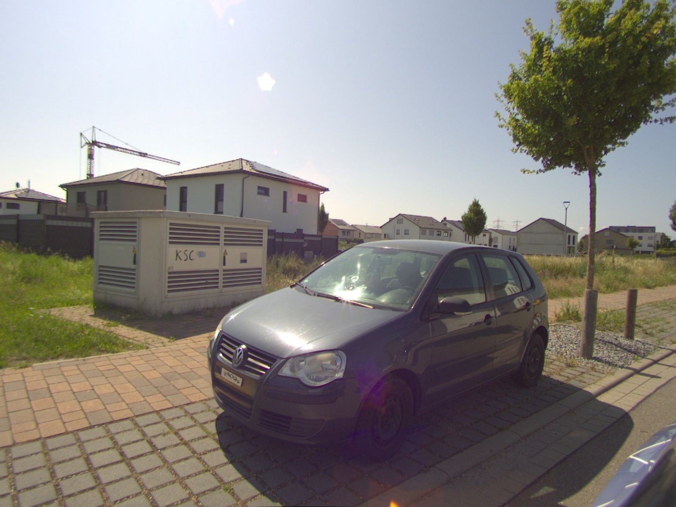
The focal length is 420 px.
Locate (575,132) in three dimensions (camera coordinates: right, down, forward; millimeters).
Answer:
(3622, -1786, 6722)

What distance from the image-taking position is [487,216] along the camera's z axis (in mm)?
40070

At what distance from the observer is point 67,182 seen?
4194cm

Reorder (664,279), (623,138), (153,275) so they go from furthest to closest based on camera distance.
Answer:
(664,279), (623,138), (153,275)

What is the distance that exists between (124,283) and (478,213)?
1453 inches

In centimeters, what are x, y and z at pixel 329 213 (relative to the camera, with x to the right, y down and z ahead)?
(-106, -451, 4891)

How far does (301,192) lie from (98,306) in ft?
99.9

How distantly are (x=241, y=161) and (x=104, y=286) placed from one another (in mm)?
26909

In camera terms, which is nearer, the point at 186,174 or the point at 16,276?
the point at 16,276

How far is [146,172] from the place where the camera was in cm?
4305

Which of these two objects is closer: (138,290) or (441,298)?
(441,298)

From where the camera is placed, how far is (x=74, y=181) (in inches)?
1654

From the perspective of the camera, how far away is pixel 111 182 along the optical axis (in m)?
37.4

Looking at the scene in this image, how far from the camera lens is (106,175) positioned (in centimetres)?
4234

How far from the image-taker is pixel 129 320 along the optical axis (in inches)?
248

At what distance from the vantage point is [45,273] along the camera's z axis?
9.50m

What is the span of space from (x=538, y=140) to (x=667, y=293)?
12.5 meters

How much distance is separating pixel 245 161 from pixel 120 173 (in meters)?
15.7

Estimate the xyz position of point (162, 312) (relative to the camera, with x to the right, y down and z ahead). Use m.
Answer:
(-2.93, 0.94, 6.78)

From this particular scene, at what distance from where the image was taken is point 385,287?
4.86 metres

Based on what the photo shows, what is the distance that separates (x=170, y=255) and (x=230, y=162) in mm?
29392

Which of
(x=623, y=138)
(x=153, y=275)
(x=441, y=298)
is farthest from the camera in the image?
(x=623, y=138)

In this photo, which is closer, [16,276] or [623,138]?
[623,138]
